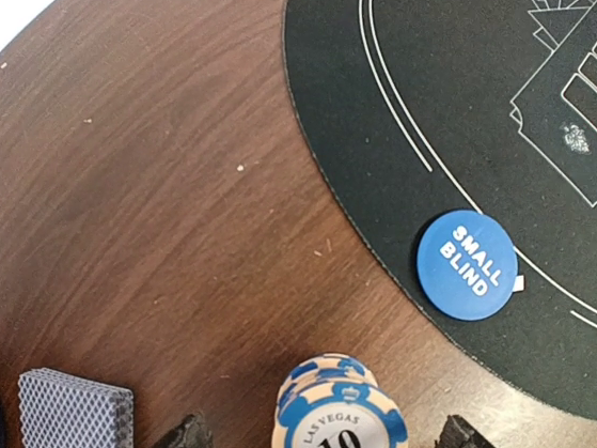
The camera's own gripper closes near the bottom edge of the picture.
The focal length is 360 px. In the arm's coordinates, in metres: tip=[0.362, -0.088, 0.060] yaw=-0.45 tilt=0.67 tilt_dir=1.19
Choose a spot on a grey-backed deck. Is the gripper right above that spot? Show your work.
Grey-backed deck: at (75, 428)
Going straight down, the gripper lands at: (323, 437)
Error right in the picture: about -0.116 m
Error up in the picture: about -0.020 m, ignoring height (the point only appears above the landing spot because of the viewpoint)
Picture right, in the arm's axes = (cos(yaw), sin(yaw)) = (cos(-0.45), sin(-0.45)) = (0.900, -0.435)
Picture up, in the arm's axes = (-sin(yaw), cos(yaw)) = (0.435, 0.900)
Move = error right * picture right + error up * picture up = -0.116 * (0.900, -0.435) + (-0.020) * (0.435, 0.900) = (-0.113, 0.032) m
Target = tip + move = (0.362, -0.088) + (-0.113, 0.032) = (0.249, -0.056) m
Distance to move = sqrt((-0.113)^2 + 0.032^2) = 0.117 m
Lined up (within 0.02 m)? 0.117 >= 0.02, so no
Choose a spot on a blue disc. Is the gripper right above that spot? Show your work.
Blue disc: at (467, 264)
Going straight down, the gripper lands at: (323, 437)
Error right in the picture: about 0.060 m
Error up in the picture: about 0.060 m
Picture right, in the arm's axes = (cos(yaw), sin(yaw)) = (cos(-0.45), sin(-0.45)) = (0.900, -0.435)
Picture up, in the arm's axes = (-sin(yaw), cos(yaw)) = (0.435, 0.900)
Move = error right * picture right + error up * picture up = 0.060 * (0.900, -0.435) + 0.060 * (0.435, 0.900) = (0.080, 0.028) m
Target = tip + move = (0.362, -0.088) + (0.080, 0.028) = (0.442, -0.060) m
Distance to move = sqrt(0.080^2 + 0.028^2) = 0.085 m
Lined up (within 0.02 m)? 0.085 >= 0.02, so no
